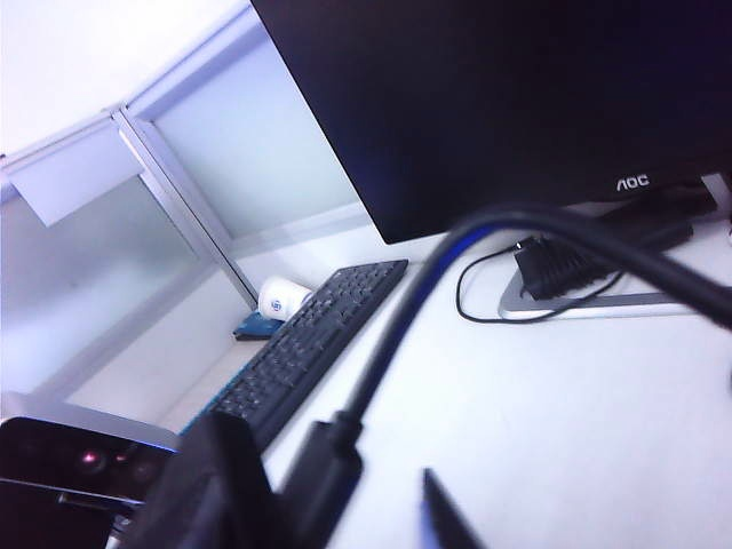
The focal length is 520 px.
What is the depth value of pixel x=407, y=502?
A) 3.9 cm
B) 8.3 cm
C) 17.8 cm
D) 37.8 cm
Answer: D
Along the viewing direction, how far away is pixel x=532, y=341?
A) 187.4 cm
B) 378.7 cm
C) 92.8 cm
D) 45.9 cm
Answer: D
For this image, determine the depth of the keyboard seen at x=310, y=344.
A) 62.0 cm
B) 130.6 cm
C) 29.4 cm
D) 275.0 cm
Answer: A
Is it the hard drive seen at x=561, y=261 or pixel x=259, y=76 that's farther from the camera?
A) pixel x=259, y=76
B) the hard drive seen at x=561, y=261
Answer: A
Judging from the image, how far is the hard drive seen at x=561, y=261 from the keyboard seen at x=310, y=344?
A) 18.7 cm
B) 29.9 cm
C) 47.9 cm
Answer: B
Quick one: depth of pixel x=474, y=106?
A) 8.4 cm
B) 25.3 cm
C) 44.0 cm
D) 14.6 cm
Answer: C
